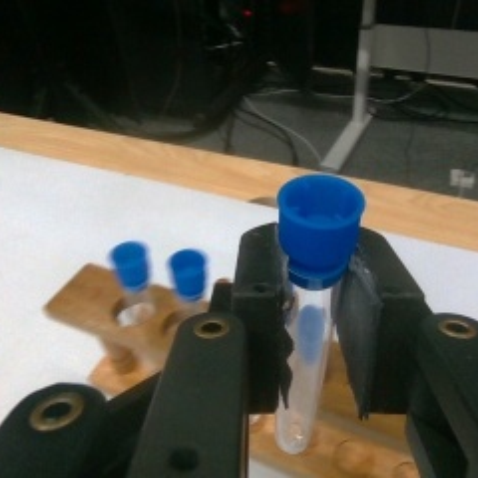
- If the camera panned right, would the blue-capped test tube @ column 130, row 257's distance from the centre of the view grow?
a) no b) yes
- b
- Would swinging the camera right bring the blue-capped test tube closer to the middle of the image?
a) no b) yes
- a
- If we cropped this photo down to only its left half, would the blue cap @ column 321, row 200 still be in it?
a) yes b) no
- b
